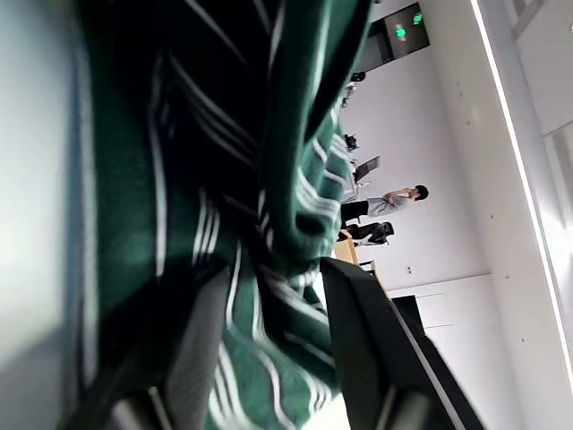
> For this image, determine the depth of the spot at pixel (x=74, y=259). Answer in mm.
~69 mm
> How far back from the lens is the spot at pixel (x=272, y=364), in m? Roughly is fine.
~0.11 m
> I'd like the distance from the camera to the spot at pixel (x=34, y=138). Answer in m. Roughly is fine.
~0.07 m
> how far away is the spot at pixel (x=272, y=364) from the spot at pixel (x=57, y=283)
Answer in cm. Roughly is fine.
~8 cm
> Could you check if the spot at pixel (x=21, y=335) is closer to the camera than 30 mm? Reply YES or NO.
NO
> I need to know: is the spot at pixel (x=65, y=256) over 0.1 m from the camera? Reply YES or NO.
NO
